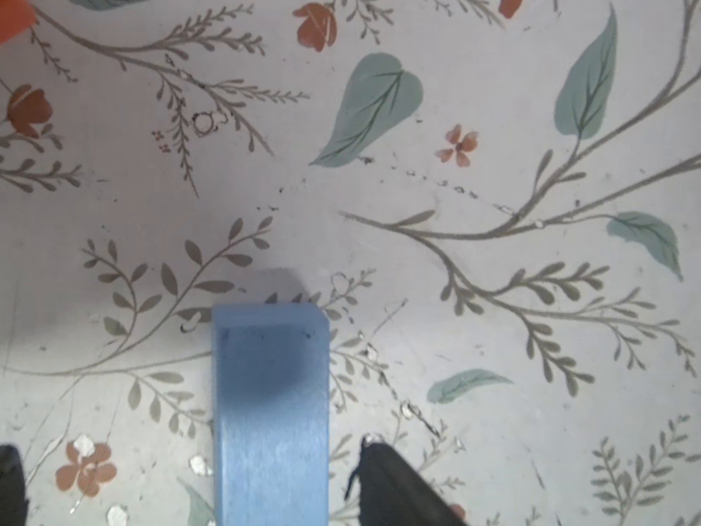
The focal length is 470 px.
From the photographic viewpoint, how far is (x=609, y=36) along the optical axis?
15.1 centimetres

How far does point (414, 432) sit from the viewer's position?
157 millimetres

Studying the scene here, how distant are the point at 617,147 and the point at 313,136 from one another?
0.086m

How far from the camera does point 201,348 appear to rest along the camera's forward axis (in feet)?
0.427

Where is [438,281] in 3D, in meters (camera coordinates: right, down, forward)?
(0.022, 0.004, 0.150)

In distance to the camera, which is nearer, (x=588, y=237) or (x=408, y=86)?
(x=408, y=86)

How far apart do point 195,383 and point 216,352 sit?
0.067 feet

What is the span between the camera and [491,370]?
6.35 inches

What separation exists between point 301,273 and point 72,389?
0.071 metres

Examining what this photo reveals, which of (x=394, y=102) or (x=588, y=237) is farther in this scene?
(x=588, y=237)

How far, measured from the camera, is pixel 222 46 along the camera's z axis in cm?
11.5

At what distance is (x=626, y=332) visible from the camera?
0.173 m

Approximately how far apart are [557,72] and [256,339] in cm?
10.6

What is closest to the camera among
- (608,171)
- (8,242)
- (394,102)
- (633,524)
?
(8,242)

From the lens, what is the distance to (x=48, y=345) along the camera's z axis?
115 mm

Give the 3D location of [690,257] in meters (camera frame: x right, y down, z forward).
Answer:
(0.091, -0.004, 0.174)

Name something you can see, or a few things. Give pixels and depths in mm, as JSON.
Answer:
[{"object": "blue block", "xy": [271, 427], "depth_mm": 125}]

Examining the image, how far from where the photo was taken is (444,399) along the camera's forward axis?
0.519 ft
